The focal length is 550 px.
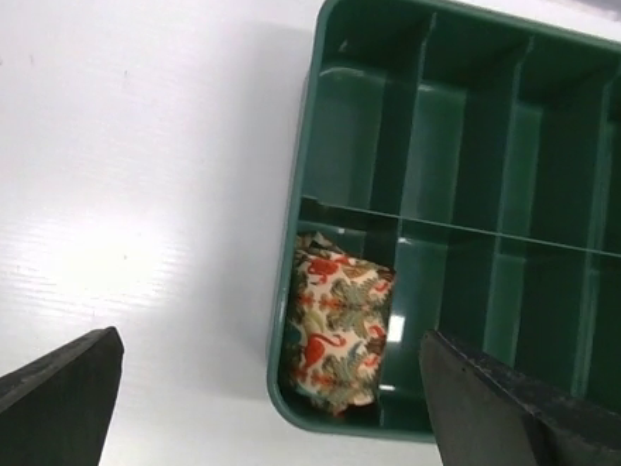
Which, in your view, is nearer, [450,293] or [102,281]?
[102,281]

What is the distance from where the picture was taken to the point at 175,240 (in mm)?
343

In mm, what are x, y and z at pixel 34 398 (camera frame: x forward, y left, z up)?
(97, 50, -30)

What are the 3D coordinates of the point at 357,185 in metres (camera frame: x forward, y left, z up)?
(0.367, -0.031, 0.030)

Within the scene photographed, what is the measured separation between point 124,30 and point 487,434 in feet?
1.092

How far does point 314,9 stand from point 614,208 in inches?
9.68

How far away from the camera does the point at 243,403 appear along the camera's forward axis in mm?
340

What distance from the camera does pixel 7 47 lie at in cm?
33.4

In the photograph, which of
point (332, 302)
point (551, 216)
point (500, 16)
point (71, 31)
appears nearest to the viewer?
point (332, 302)

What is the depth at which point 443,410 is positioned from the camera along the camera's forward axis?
5.04 inches

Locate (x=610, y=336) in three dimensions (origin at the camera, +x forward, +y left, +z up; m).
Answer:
(0.371, -0.202, -0.070)

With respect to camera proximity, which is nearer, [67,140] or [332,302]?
[332,302]

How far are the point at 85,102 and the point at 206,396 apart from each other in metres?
0.196

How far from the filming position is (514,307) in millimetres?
386

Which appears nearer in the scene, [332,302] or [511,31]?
[332,302]

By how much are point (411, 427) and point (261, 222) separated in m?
0.154

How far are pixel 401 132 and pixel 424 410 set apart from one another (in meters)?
0.176

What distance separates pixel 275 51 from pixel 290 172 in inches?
3.13

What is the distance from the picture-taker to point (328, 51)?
357 mm

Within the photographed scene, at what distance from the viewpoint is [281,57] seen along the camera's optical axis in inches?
14.49

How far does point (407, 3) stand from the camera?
0.991ft

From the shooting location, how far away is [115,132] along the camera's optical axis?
342mm

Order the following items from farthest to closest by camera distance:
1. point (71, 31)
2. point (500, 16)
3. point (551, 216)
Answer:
point (551, 216)
point (71, 31)
point (500, 16)
